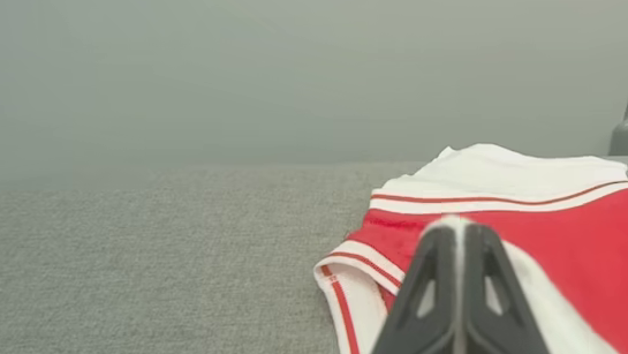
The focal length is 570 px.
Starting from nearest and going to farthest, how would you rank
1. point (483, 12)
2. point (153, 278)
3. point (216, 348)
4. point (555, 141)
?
point (216, 348)
point (153, 278)
point (483, 12)
point (555, 141)

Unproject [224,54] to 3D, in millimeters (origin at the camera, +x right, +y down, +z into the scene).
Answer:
(-94, -133, 662)

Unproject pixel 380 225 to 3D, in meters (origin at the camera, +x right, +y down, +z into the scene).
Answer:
(0.035, 0.026, 0.299)

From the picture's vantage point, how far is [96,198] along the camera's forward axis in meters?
0.379

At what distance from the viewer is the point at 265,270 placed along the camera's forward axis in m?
0.288

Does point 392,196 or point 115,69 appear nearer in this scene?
point 392,196

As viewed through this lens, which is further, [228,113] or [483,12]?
[228,113]

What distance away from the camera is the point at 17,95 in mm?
708

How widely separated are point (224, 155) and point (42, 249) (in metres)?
0.402

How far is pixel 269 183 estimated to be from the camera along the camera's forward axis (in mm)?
369

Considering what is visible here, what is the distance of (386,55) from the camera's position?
0.641 m

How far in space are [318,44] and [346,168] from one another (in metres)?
0.293

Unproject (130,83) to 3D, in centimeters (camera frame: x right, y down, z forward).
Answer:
(-19.8, -10.2, 68.8)

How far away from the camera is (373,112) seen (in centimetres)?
68.0

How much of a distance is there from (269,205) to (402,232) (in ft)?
0.290

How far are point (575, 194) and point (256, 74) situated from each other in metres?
0.440

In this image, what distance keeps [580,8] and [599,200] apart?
0.377 m

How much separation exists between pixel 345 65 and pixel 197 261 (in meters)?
0.399

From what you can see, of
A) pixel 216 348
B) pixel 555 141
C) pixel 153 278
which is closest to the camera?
pixel 216 348

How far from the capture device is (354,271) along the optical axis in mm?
272

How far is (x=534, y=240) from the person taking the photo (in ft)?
0.889

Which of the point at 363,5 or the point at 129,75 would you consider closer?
the point at 363,5

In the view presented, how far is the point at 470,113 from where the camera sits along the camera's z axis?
2.186 ft
